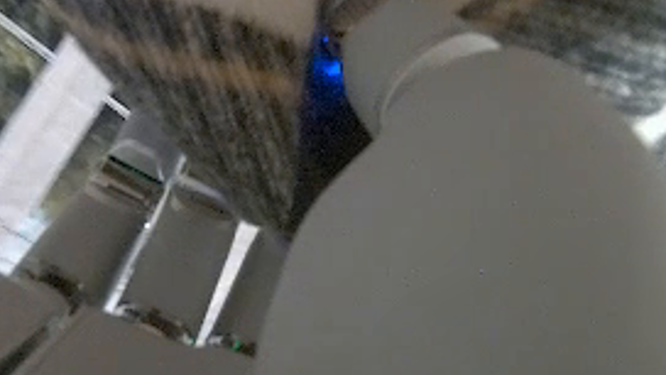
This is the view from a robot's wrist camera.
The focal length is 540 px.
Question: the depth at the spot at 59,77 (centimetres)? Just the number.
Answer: 37.4

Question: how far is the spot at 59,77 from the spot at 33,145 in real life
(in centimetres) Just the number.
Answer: 4.9

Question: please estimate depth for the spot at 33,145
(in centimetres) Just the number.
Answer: 37.2

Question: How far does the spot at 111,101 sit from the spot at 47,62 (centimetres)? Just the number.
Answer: 4.9

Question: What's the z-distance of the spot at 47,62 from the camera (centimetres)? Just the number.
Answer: 36.8

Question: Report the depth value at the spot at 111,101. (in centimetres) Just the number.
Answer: 39.6

